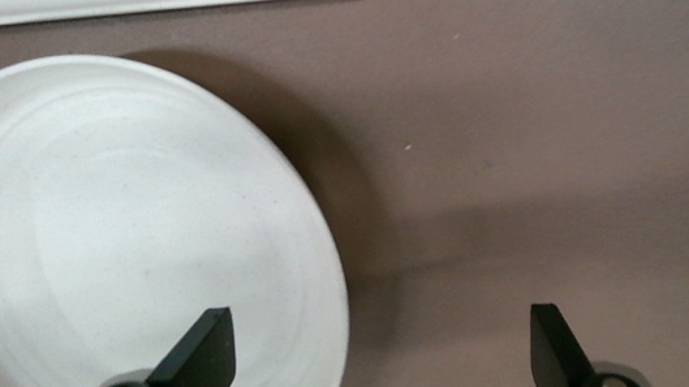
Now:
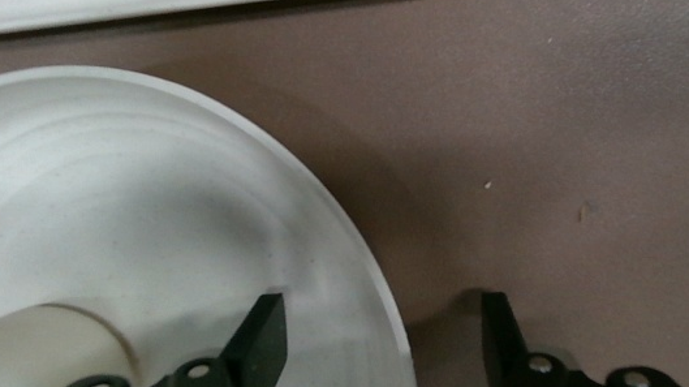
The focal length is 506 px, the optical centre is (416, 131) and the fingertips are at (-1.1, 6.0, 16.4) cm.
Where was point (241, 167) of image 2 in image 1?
[219, 131]
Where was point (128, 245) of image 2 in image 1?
[135, 187]
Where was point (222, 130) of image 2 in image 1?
[202, 104]
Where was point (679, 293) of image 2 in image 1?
[550, 230]
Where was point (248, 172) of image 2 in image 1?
[224, 136]
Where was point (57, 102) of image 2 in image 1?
[74, 78]
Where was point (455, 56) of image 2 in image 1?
[383, 47]
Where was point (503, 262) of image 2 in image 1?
[423, 209]
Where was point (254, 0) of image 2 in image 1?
[224, 2]
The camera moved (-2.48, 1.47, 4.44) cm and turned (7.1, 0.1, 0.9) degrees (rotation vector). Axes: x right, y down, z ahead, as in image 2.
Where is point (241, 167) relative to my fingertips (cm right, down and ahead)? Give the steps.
Same point in image 1: (219, 131)
Lens distortion: small
Without the rotation = (219, 131) rotated by (-7.1, -0.1, -0.9) degrees = (217, 197)
Disparity in y = 197 − 167 = 30 px
Pixels from centre = 197 − 131 = 66 px
Depth = (focal length × move down − pixels from centre × move ahead) ÷ disparity = (506 × 1.47 − 66 × 4.44) ÷ 30 = (743.82 − 293.04) ÷ 30 = 450.78 ÷ 30 = 15.0 cm
Right of the camera = (x − centre x) × depth ÷ focal length = (241 − 416) × 15.0 ÷ 506 = -5.2 cm
Down from the camera = (y − centre y) × depth ÷ focal length = (167 − 131) × 15.0 ÷ 506 = 1.1 cm
From the fingertips = (right, down, depth) − fingertips = (-5.2, 1.1, 15.0) − (-1.1, 6.0, 16.4) = (-4.1, -4.9, -1.4) cm
If I closed now, would that point be between the fingertips? no
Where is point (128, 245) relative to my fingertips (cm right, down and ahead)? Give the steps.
Same point in image 1: (135, 187)
Lens distortion: small
Without the rotation = (135, 187) rotated by (-7.1, -0.1, -0.9) degrees = (129, 256)
Disparity in y = 256 − 245 = 11 px
Pixels from centre = 256 − 131 = 125 px
Depth = (focal length × move down − pixels from centre × move ahead) ÷ disparity = (506 × 1.47 − 125 × 4.44) ÷ 11 = (743.82 − 555) ÷ 11 = 188.82 ÷ 11 = 17.2 cm
Right of the camera = (x − centre x) × depth ÷ focal length = (128 − 416) × 17.2 ÷ 506 = -9.8 cm
Down from the camera = (y − centre y) × depth ÷ focal length = (245 − 131) × 17.2 ÷ 506 = 3.9 cm
From the fingertips = (right, down, depth) − fingertips = (-9.8, 3.9, 17.2) − (-1.1, 6.0, 16.4) = (-8.7, -2.1, 0.8) cm
If I closed now, would that point be between the fingertips? no
